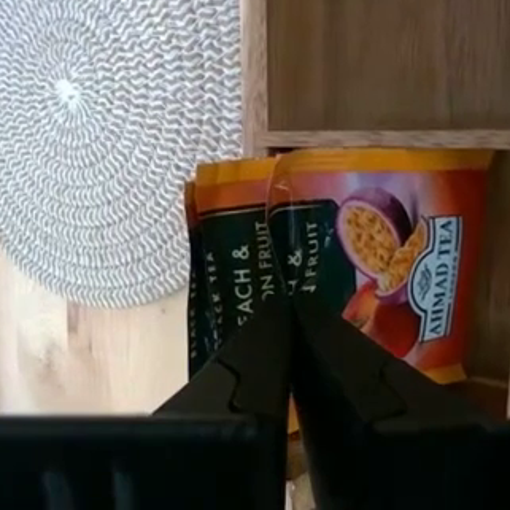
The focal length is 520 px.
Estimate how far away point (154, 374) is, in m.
0.245
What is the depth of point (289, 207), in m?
0.125
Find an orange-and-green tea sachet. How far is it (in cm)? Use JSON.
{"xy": [234, 264], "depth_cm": 12.6}
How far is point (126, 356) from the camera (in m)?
0.254
